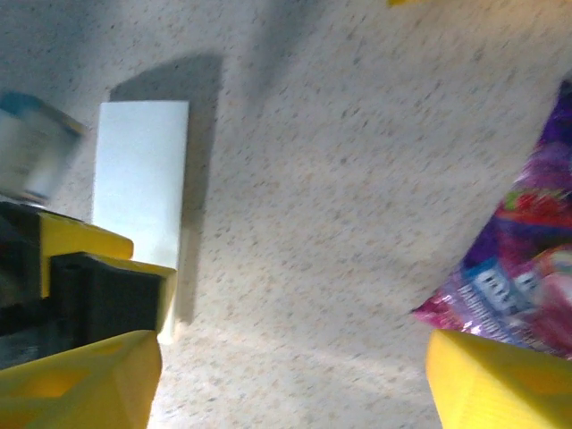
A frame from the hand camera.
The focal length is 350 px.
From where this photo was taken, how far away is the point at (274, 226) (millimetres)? Approx. 256 mm.
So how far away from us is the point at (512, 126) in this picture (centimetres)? Approx. 20.8 cm.
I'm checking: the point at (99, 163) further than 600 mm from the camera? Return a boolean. False
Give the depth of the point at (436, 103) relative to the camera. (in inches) Approx. 8.7 in.
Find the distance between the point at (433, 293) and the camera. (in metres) Approx. 0.224 m.
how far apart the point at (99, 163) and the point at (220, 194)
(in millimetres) Approx. 122 mm.
